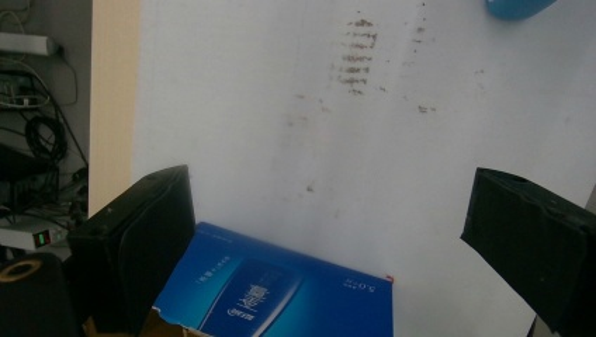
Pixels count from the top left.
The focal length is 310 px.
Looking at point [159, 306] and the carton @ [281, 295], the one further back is the carton @ [281, 295].
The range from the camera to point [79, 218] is 136.1 cm.
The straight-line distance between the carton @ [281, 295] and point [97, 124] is 35.5 cm.
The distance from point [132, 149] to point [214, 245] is 17.8 cm.
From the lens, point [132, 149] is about 40.4 cm away.
